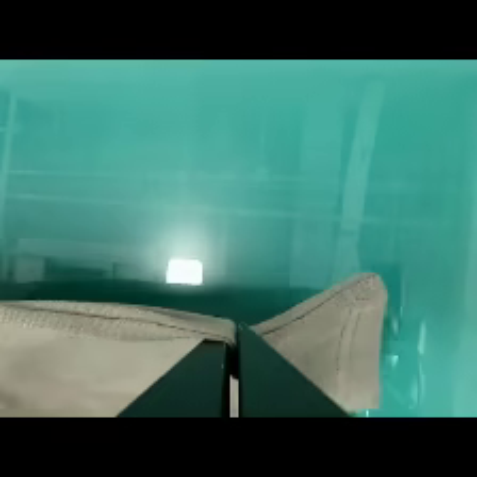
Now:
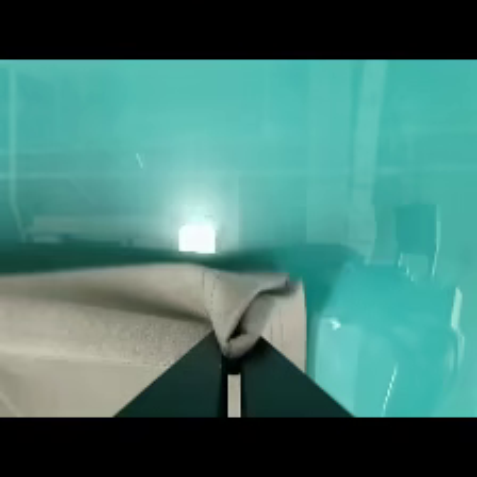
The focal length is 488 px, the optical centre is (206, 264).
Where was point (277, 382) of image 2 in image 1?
on the gripper
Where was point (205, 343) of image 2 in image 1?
on the gripper
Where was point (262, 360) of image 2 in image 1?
on the gripper
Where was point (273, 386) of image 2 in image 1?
on the gripper
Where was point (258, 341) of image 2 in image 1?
on the gripper
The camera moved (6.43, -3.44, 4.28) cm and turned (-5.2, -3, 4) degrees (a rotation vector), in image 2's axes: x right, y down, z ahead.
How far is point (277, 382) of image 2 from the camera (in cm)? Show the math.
Same point in image 1: it moves with the camera, so can't triangulate
Estimated depth ≈ 12.2 cm
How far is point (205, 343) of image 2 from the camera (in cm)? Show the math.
Same point in image 1: it moves with the camera, so can't triangulate
Estimated depth ≈ 14.9 cm
